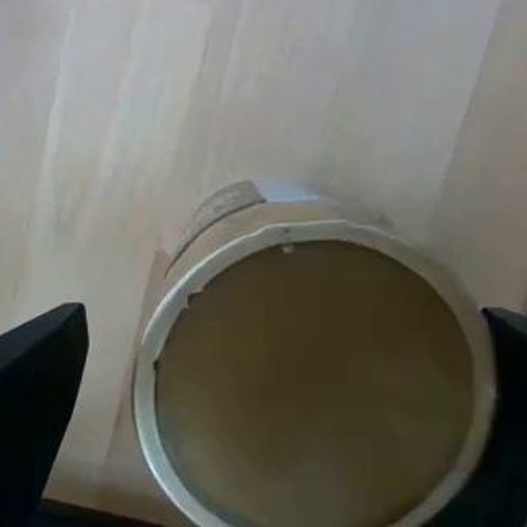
Input: Please report the distance between the fingertips and the tan round spice @ 314,365. No need to be exact.
Output: roughly 0.03 meters
